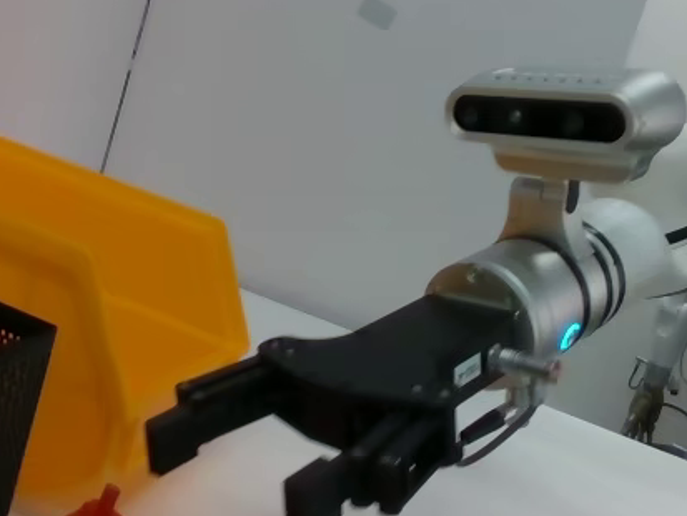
pixel (69,70) z-depth - 31 in
pixel (441,378) z-depth - 14 in
pixel (514,235) z-depth - 18 in
pixel (175,215) z-depth - 21 in
pixel (341,323) z-depth - 35 in
pixel (276,122) z-depth - 34 in
Euclidean pixel (341,323)–pixel (280,263) - 3 in
pixel (280,263) depth from viewpoint - 35 in
